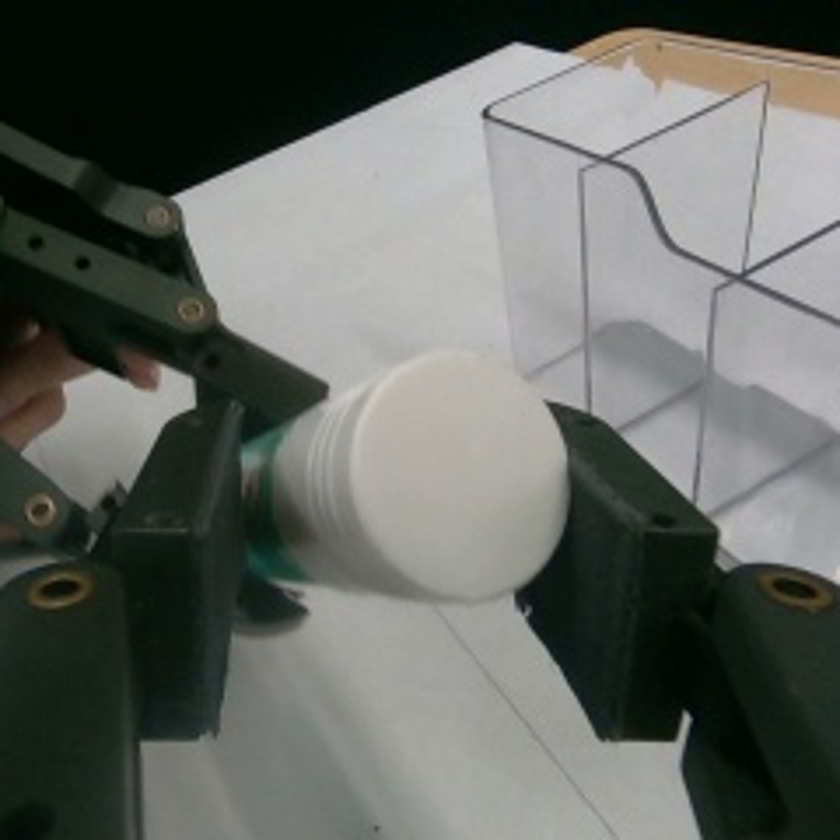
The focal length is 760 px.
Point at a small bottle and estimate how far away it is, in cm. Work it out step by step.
Location: (407, 484)
Edge pixels: (407, 362), (407, 596)
Size in the image = 596 - 362 = 234 px
Real size ≈ 2.7 cm
Distance from the camera = focal length · real size / size in the image = 760 · 2.7 / 234 = 8.8 cm
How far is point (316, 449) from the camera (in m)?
0.093
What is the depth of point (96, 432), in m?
0.322
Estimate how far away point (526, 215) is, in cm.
20.9
